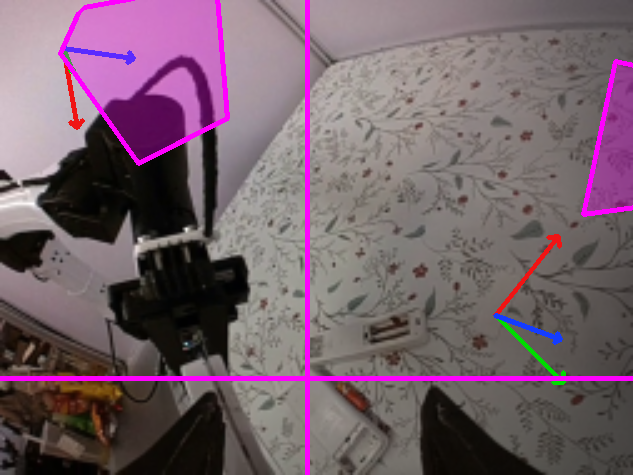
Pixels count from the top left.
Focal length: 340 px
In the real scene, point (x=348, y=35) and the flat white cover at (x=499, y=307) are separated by 73.0 cm, point to point.
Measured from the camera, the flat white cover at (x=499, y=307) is 26.5 cm away.
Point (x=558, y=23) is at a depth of 35.7 cm.
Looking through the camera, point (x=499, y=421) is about 21.4 cm away.
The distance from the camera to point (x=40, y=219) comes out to 25.0 cm.
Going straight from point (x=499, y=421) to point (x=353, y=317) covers 20.0 cm.
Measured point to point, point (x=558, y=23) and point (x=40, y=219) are 72.0 cm apart.
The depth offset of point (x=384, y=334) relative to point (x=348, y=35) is -40.8 cm.
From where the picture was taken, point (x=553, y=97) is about 31.7 cm away.
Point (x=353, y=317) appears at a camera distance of 37.5 cm.
